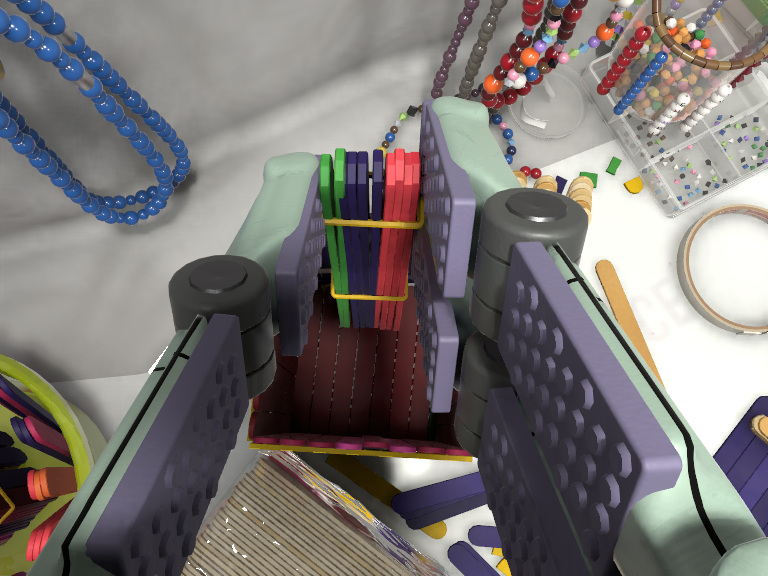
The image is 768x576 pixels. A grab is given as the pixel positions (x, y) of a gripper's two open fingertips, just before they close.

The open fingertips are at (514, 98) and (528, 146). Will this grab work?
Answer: No

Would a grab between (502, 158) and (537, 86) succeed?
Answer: Yes

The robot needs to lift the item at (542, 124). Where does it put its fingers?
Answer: [[509, 144], [532, 100]]

